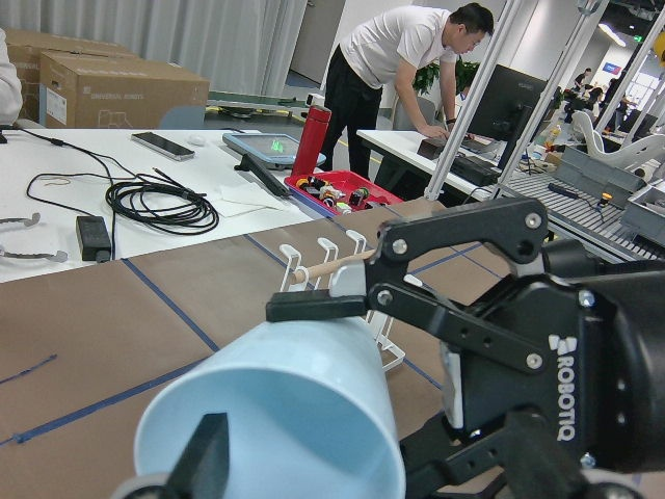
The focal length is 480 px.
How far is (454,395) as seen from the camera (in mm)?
181

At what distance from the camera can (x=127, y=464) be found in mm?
458

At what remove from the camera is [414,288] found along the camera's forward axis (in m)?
0.176

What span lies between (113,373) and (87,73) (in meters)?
2.534

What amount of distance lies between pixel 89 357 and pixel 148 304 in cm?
12.2

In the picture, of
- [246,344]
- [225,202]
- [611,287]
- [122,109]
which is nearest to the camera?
[246,344]

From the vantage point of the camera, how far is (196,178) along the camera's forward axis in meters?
1.238

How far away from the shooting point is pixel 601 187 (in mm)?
2215

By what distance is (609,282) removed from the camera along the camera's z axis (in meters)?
0.178

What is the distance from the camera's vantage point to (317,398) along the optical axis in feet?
0.618

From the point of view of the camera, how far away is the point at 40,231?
846 millimetres

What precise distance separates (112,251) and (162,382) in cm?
38.2

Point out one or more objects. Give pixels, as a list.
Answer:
- person [399, 61]

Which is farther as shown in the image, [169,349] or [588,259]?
[169,349]

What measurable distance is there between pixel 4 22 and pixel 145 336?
3242 mm

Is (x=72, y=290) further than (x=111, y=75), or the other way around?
(x=111, y=75)

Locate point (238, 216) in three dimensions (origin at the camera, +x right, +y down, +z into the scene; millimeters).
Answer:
(-227, -82, 1131)

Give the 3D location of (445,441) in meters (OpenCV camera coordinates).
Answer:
(0.043, 0.073, 0.186)
